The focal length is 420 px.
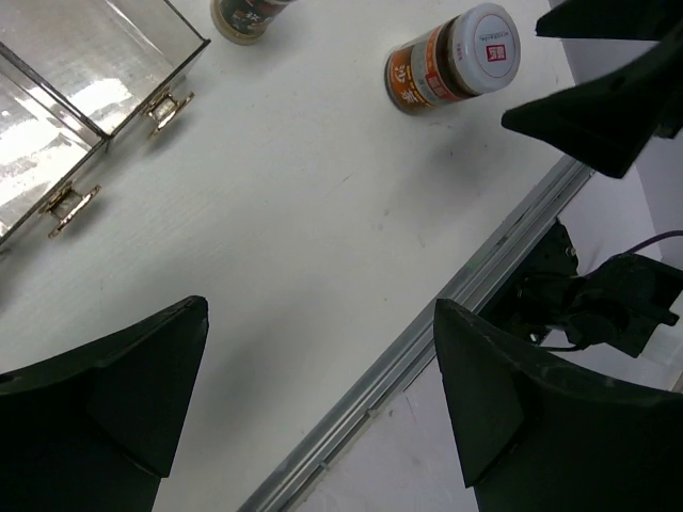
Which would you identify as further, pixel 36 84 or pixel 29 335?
pixel 29 335

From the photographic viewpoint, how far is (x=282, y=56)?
0.325 metres

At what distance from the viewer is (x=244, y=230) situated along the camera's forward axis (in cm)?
32.3

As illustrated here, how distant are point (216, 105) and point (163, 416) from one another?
0.816 ft

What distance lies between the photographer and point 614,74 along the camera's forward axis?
210mm

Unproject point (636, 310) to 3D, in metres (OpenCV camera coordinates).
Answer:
(0.262, 0.044, 0.359)

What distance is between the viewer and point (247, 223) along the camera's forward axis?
0.323 m

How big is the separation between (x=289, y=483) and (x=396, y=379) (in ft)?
0.449

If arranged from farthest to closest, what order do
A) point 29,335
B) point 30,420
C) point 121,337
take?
point 29,335 > point 121,337 > point 30,420

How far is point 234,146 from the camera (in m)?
0.313

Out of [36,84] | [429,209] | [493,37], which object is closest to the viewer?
[36,84]

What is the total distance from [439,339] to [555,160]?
0.462 meters

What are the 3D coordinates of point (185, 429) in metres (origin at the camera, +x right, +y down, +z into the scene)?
(-0.112, 0.128, 0.314)

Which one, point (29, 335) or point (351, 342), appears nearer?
point (29, 335)

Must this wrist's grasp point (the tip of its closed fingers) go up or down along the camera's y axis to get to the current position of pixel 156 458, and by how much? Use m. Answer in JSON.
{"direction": "down", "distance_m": 0.035}

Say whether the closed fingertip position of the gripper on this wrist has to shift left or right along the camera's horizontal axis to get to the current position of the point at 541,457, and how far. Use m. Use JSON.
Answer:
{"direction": "right", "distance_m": 0.041}

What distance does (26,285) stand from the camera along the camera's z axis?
0.839 ft

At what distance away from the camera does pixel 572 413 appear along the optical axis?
0.062 metres

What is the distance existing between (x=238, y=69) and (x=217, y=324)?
0.629 ft

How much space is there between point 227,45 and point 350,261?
0.197 meters

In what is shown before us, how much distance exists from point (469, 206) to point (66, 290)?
36.9cm

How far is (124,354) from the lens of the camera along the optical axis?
93 mm

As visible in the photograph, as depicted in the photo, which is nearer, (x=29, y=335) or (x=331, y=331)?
(x=29, y=335)

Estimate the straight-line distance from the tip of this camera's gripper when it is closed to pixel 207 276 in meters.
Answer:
0.185

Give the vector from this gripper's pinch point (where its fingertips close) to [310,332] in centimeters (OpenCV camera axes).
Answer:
(-1.5, 4.5, 21.1)

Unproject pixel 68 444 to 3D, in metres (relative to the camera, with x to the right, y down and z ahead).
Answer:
(-0.047, 0.033, 0.073)

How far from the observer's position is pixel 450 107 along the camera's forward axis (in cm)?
41.7
